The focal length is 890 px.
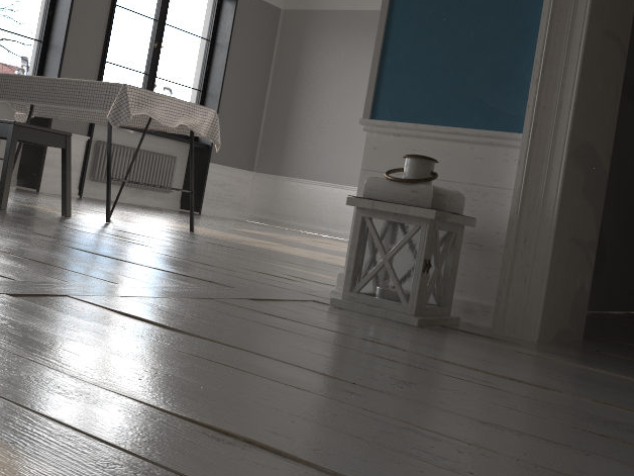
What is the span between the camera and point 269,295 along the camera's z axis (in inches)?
102

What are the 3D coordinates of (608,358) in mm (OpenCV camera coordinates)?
(809, 331, 2556)

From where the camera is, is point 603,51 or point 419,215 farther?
point 603,51

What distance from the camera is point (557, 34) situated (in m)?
2.62

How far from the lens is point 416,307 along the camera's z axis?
2.50m

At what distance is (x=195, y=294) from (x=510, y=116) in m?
1.12

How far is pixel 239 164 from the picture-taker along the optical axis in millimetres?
10580

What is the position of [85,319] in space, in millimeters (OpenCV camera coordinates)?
(-427, 150, 1647)

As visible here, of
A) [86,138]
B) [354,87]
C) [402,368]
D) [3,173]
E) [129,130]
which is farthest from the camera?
[354,87]

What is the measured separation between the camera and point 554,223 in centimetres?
260

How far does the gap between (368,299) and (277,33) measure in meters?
8.64

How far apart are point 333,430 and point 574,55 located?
5.93 ft

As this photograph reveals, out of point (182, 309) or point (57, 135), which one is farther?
point (57, 135)

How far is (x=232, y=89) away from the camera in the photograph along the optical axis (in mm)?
10255

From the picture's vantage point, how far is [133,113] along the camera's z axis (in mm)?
4993

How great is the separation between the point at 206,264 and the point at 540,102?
1368 mm

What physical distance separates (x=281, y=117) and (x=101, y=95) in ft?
19.0

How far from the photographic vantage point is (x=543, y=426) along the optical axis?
55.4 inches

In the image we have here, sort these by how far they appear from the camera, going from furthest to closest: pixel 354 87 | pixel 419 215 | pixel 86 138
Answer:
1. pixel 354 87
2. pixel 86 138
3. pixel 419 215

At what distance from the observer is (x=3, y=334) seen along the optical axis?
53.4 inches

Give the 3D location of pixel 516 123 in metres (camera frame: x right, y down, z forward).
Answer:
(0.60, -0.35, 2.71)

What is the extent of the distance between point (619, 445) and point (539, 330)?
1250 mm

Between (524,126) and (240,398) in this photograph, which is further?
(524,126)
